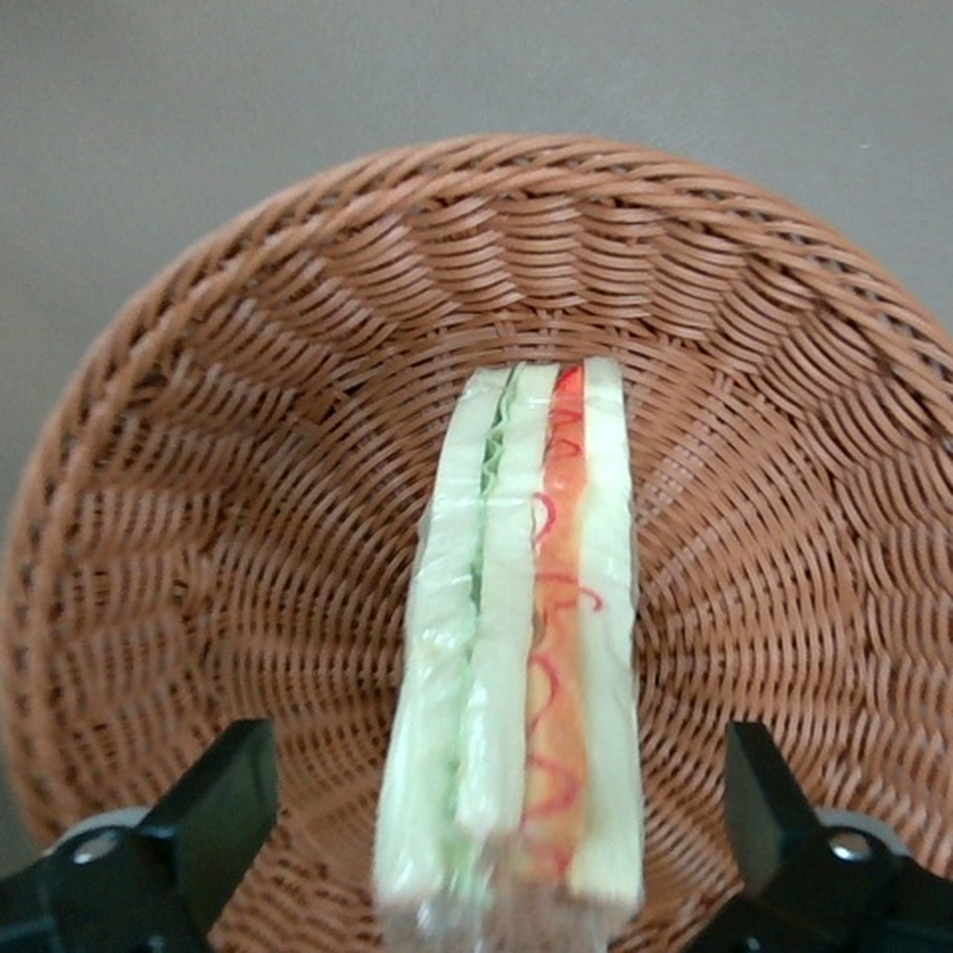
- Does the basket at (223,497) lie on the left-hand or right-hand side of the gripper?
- Confirmed: left.
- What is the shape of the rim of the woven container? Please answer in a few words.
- Round.
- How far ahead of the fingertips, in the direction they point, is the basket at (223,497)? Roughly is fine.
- Approx. 91 mm.
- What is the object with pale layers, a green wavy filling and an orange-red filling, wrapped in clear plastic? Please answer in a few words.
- A sandwich, possibly a toy.
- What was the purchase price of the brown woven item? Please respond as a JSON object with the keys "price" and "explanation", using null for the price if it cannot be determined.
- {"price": null, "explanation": "The purchase price cannot be determined from the photo, as no price is shown."}
